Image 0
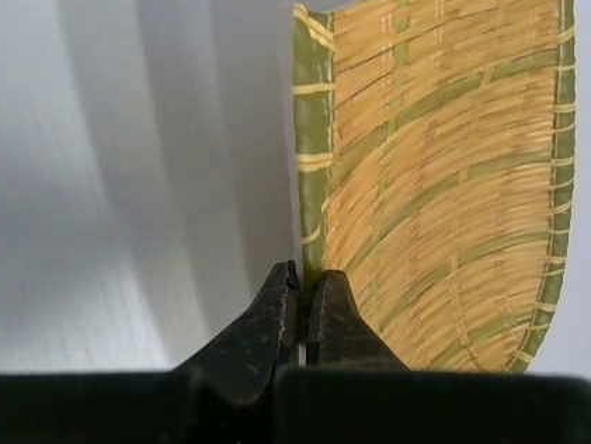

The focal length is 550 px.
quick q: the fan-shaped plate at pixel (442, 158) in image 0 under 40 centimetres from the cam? yes
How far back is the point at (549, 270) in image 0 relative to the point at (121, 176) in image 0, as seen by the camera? 8.2 centimetres farther.
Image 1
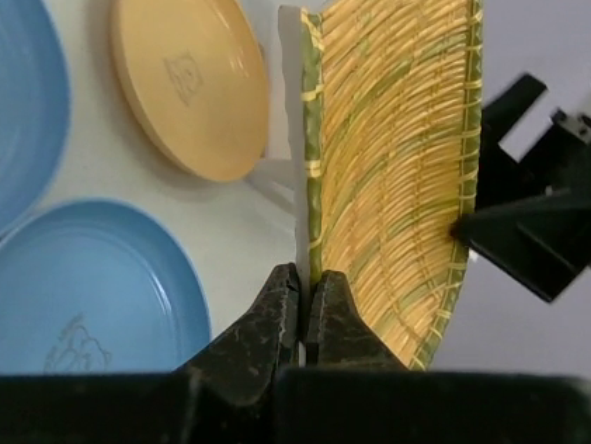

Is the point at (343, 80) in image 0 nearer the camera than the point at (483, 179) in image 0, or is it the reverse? The point at (343, 80) in image 0 is nearer.
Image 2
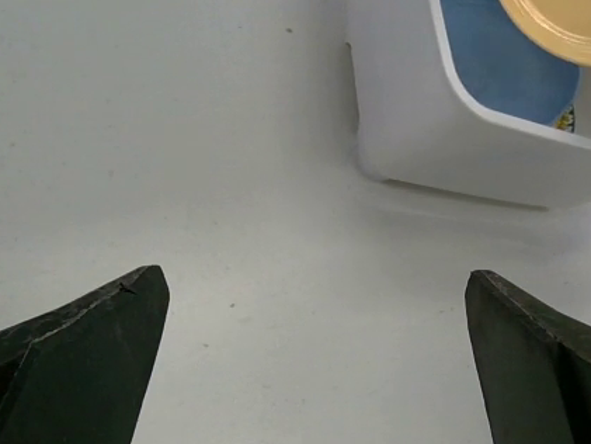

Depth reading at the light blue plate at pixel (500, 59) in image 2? Looks like 53.5 centimetres.
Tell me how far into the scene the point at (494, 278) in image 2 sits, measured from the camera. About 12.8 centimetres.
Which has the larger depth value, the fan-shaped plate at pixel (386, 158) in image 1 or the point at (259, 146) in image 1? The point at (259, 146) in image 1 is the more distant one.
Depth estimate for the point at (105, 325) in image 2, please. 11.7 centimetres, roughly.
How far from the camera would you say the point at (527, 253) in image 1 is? Maybe 29.7 centimetres.
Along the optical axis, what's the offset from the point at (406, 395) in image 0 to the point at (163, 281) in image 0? The point at (163, 281) in image 0 is farther by 13.3 centimetres.
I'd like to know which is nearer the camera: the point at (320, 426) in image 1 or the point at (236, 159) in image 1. The point at (320, 426) in image 1, by the look of it.
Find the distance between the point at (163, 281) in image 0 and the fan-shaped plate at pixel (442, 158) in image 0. It comes to 10.3 centimetres.
